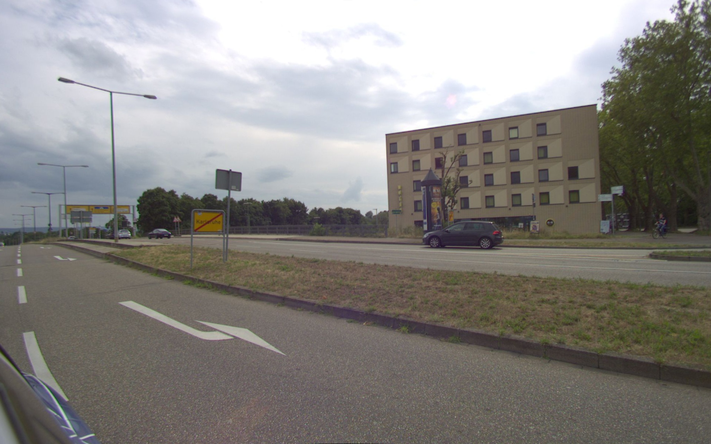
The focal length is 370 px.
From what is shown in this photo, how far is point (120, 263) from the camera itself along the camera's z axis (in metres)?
15.3

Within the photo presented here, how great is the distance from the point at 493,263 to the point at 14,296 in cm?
1229

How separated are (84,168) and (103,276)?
52.4m

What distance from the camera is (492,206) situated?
47.4 meters

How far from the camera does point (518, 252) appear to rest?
1645 centimetres

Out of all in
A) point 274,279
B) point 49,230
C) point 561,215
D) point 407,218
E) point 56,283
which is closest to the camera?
point 274,279

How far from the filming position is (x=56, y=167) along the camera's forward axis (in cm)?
5084

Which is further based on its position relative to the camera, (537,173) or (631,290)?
(537,173)

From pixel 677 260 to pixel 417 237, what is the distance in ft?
61.4

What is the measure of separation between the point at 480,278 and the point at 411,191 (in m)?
45.0

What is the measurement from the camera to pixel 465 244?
19.3 meters

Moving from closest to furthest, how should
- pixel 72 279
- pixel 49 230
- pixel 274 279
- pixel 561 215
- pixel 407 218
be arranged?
pixel 274 279 < pixel 72 279 < pixel 561 215 < pixel 407 218 < pixel 49 230

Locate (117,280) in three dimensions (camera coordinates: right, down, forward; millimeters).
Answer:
(-6600, 1648, 10513)

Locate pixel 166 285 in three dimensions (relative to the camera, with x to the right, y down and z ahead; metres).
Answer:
(-4.73, 1.61, 9.53)

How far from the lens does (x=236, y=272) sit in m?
9.95

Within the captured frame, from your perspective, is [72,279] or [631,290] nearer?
[631,290]

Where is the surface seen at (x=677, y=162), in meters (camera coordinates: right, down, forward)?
(38.98, -6.73, 43.90)

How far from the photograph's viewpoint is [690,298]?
512 cm

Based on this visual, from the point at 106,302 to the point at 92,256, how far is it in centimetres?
1658

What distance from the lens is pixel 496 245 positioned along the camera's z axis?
1903 centimetres

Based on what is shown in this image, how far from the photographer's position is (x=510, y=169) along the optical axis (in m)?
46.4

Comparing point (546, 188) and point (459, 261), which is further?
point (546, 188)

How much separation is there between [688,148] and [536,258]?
3790 centimetres
